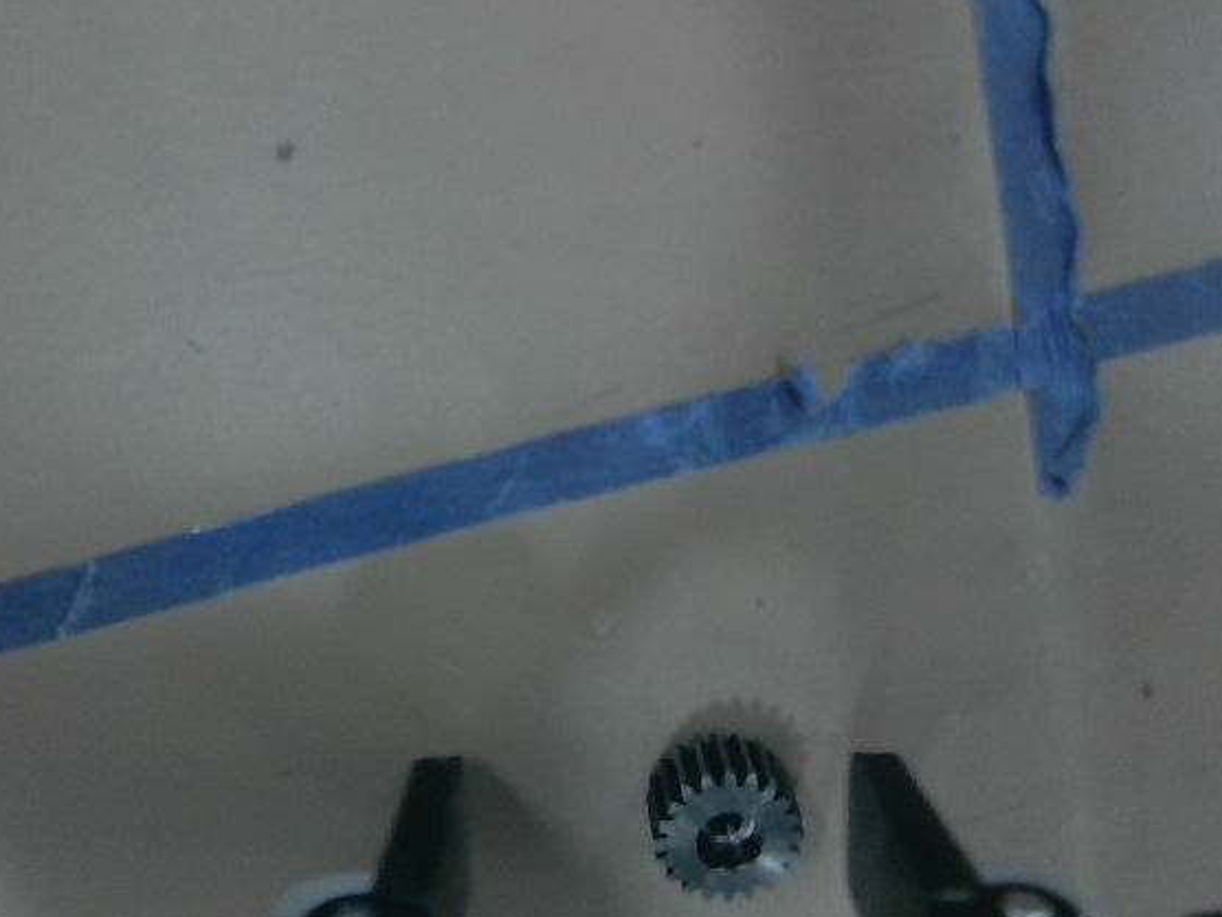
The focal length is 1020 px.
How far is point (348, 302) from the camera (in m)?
0.135
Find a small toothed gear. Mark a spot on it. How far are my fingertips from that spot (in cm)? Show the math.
Where the fingertips would meet: pixel (654, 807), depth: about 16.0 cm
Small toothed gear: pixel (724, 812), depth: about 14.8 cm
Forward = object depth - fingertip depth = 14.8 - 16.0 = -1.2 cm
Right of the fingertips: about 0.9 cm
Down from the fingertips: about -0.4 cm
Straight-line distance = sqrt(forward^2 + right^2 + down^2) = sqrt((-1.2)^2 + 0.9^2 + (-0.4)^2) = 1.6 cm
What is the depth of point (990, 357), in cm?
14.0
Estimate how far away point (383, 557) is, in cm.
14.5
